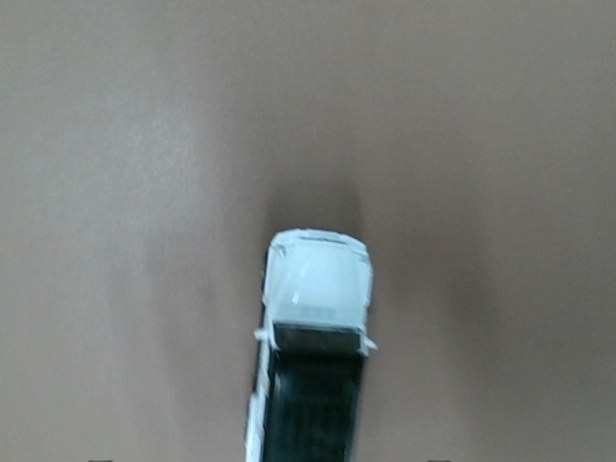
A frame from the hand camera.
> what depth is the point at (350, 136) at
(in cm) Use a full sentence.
Looking through the camera, the point at (350, 136) is about 27.5 cm away.
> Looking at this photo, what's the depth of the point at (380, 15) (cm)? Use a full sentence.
From the viewpoint of this photo, the point at (380, 15) is 27.4 cm away.
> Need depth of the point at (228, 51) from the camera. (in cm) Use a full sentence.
The point at (228, 51) is at a depth of 26.5 cm.
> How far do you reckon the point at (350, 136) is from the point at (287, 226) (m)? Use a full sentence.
The straight-line distance between the point at (350, 136) and the point at (287, 226) is 0.056 m.
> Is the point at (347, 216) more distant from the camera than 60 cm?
No.
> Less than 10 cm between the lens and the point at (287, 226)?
No.
